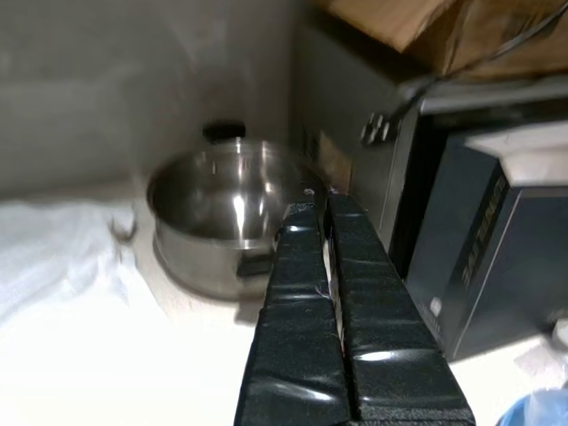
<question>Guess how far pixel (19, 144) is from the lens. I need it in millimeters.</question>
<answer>I'd say 686 millimeters.</answer>
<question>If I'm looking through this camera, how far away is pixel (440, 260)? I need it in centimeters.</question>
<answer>51.6 centimeters, roughly.</answer>
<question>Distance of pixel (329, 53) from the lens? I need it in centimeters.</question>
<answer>About 61.1 centimeters.</answer>
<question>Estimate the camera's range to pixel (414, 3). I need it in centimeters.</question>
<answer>Maybe 45.5 centimeters.</answer>
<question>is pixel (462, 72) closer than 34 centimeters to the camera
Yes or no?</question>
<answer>No</answer>
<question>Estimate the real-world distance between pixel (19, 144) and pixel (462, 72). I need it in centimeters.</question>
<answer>I get 62.5 centimeters.</answer>
